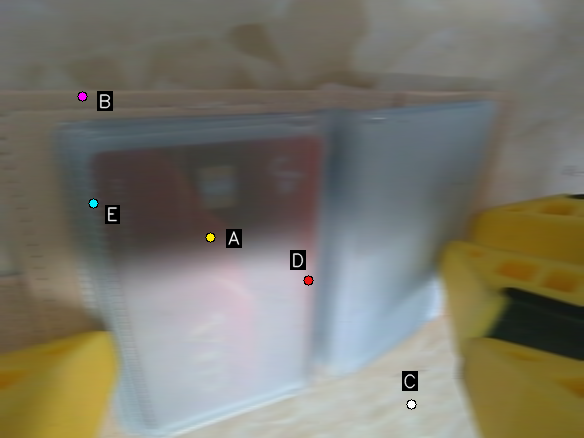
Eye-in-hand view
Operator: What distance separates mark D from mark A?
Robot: 0.037 m
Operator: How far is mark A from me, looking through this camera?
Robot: 0.090 m
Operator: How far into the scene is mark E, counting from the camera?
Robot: 0.078 m
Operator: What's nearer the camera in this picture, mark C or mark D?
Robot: Mark D
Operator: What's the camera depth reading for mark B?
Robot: 0.076 m
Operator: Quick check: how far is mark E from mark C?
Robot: 0.195 m
